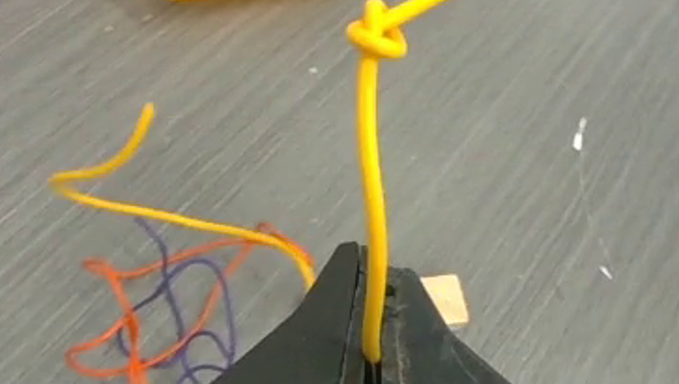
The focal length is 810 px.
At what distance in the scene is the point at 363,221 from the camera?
409mm

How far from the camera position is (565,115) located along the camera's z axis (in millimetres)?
483

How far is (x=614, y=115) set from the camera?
0.495 m

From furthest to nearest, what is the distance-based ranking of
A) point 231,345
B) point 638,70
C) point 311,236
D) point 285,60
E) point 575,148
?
point 638,70 > point 575,148 > point 285,60 > point 311,236 > point 231,345

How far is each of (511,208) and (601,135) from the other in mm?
91

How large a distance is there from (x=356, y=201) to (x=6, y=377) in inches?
6.98

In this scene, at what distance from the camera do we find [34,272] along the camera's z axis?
352 mm

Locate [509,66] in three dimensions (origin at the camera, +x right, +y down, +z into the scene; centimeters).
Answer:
(10.5, -7.7, 48.9)

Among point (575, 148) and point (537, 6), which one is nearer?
point (575, 148)

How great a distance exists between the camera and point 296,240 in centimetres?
39.3

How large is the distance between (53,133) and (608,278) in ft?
0.965

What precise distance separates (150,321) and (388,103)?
0.177 m

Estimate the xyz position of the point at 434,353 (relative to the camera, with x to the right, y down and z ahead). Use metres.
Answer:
(0.011, 0.019, 0.096)

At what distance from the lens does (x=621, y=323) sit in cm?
42.2

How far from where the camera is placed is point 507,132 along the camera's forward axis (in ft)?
1.522

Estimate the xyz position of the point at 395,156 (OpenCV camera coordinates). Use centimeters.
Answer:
(3.1, -1.9, 43.3)

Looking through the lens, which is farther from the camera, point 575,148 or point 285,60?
point 575,148

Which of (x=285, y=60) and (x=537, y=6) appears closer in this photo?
(x=285, y=60)

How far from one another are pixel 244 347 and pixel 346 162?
0.373 feet

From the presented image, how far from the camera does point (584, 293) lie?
0.425 meters

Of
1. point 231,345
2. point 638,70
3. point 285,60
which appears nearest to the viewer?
point 231,345

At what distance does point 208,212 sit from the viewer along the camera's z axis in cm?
38.8

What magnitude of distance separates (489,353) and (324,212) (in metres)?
0.106
